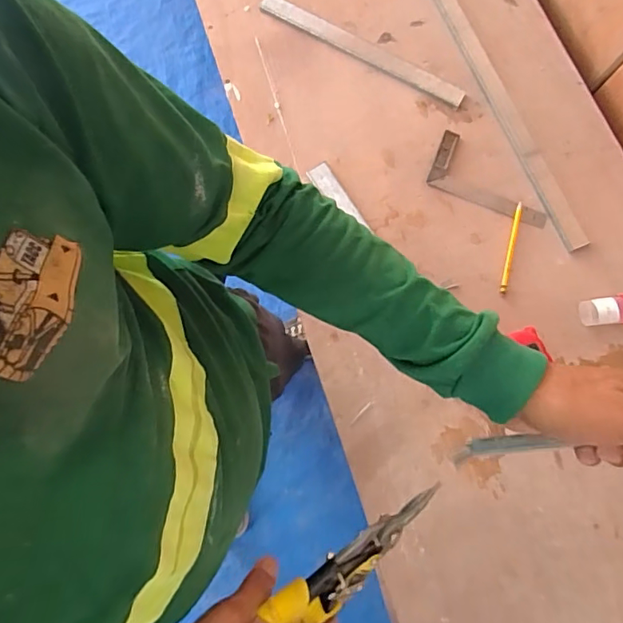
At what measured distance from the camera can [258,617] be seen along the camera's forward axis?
1.474ft

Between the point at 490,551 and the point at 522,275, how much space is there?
1.210ft

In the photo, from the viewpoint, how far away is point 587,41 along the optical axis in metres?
0.748

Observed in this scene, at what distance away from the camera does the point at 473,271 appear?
737 millimetres

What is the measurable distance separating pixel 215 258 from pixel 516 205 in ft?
1.785

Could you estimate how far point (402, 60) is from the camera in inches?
30.25

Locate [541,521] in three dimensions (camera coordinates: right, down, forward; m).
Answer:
(0.308, 0.265, 0.699)

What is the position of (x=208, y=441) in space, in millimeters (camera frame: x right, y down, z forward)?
(-70, 84, 382)

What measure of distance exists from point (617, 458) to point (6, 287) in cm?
41.6

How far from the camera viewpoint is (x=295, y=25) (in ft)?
2.584

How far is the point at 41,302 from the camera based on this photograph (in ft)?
0.795

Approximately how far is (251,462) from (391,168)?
50.1 centimetres

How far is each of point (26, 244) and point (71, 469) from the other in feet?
0.399

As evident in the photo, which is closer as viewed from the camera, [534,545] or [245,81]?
[534,545]

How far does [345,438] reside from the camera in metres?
0.725

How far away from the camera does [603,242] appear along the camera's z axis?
71.9cm

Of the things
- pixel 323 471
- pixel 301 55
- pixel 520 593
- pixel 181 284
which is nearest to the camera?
pixel 181 284

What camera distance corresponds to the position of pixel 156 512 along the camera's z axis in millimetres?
341

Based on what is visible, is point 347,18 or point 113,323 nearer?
point 113,323

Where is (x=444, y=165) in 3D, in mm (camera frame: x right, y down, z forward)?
(215, -237, 750)

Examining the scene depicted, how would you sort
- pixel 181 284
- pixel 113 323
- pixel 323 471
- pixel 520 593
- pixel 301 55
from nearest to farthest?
pixel 113 323 → pixel 181 284 → pixel 520 593 → pixel 301 55 → pixel 323 471

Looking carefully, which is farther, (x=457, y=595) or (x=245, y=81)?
(x=245, y=81)

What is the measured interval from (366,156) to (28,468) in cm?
63.1
